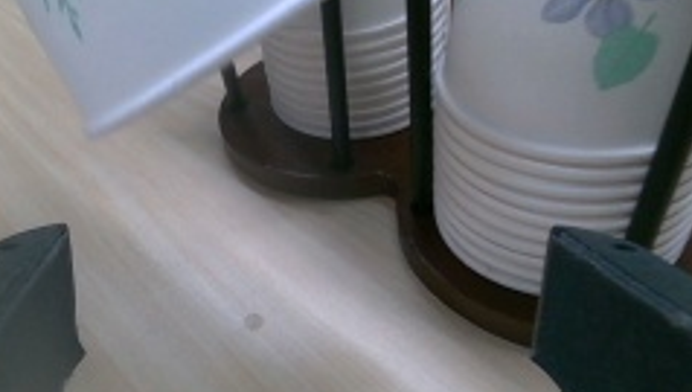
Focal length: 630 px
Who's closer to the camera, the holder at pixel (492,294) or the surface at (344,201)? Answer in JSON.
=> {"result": "holder at pixel (492,294)"}
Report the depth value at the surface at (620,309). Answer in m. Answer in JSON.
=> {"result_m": 0.08}
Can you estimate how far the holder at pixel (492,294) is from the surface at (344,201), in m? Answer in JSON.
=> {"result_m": 0.07}
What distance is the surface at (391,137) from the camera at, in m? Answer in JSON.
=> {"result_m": 0.25}
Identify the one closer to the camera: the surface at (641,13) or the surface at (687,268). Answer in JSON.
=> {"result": "surface at (641,13)"}
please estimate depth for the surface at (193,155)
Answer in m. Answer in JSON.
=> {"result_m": 0.27}
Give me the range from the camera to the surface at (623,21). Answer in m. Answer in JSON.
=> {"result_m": 0.14}
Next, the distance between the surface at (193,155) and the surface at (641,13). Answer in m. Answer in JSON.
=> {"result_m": 0.18}
